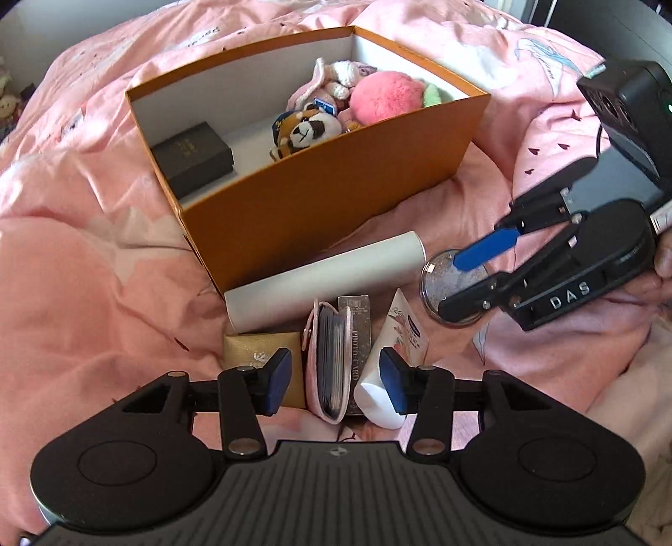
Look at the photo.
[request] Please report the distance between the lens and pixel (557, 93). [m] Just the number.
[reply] 0.256
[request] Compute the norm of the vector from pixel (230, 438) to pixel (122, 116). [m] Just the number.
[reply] 0.464
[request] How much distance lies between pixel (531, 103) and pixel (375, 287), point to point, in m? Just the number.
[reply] 0.299
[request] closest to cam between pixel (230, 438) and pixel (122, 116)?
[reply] pixel (230, 438)
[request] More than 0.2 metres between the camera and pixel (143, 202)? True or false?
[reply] true
